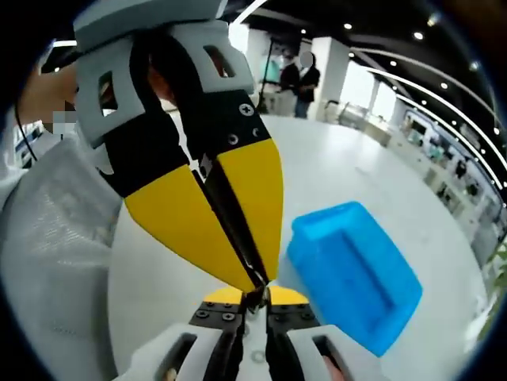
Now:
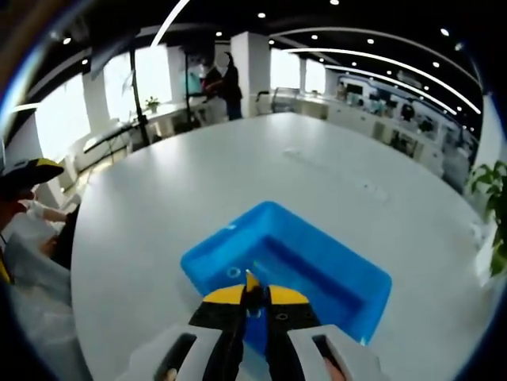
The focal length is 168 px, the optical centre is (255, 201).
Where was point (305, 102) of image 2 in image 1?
[370, 125]
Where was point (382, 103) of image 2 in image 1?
[439, 151]
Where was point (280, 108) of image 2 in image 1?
[346, 122]
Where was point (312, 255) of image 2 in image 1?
[374, 256]
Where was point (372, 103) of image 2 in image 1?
[431, 148]
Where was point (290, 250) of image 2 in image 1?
[357, 247]
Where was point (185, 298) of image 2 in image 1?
hidden
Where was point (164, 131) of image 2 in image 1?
hidden
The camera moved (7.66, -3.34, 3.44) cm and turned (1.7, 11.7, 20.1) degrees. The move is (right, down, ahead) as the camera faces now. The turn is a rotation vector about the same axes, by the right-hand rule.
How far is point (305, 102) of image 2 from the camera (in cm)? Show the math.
Same point in image 1: (370, 125)
Lens distortion: too large to triangulate
Depth ≈ 265.6 cm
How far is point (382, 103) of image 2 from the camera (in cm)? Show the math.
Same point in image 1: (439, 151)
Lens distortion: too large to triangulate
Depth ≈ 303.0 cm
